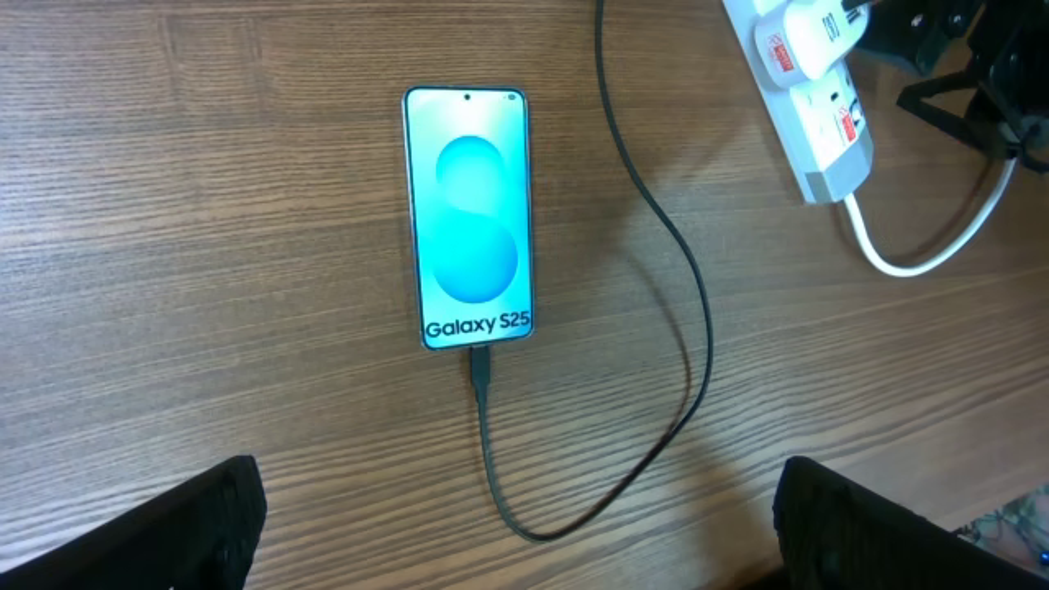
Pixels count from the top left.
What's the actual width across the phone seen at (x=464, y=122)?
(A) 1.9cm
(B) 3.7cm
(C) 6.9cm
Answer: C
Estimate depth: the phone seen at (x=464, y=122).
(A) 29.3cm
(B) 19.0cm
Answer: A
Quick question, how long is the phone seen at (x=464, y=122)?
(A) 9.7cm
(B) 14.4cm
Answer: B
